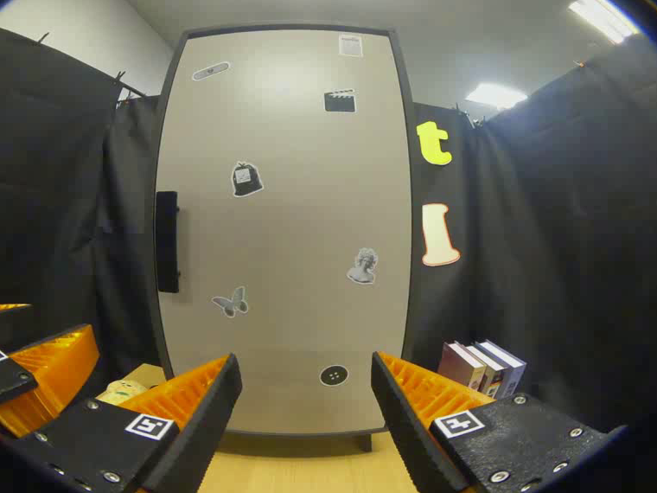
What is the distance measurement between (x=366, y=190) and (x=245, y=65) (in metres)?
0.293

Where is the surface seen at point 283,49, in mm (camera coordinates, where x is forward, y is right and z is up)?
(333, -65, 358)

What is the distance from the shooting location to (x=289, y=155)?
1.150ft

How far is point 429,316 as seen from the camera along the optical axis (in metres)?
1.130

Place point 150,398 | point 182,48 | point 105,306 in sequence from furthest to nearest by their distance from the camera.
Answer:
point 105,306, point 182,48, point 150,398

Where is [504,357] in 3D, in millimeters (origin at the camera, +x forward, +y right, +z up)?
(480, 398, -284)

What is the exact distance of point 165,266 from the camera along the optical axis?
12.82 inches

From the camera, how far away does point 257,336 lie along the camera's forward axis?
1.171ft

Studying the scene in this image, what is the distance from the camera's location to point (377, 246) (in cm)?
37.8

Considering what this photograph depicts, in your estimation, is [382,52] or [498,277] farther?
[498,277]

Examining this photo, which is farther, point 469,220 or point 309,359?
point 469,220

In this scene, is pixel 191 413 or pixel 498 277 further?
pixel 498 277

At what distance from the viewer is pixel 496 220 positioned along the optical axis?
0.984 m

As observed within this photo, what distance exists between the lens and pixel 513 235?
901 mm

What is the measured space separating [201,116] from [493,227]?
110.1 cm

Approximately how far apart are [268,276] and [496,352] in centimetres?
56.3

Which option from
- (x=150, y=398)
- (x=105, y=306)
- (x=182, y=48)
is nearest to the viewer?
(x=150, y=398)

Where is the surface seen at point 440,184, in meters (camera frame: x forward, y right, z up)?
(1.316, 0.584, 0.352)

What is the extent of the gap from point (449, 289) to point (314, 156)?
992 mm

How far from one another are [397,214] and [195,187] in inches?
11.02

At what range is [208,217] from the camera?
335mm

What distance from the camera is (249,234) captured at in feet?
1.140

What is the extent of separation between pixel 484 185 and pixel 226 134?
1.126 metres
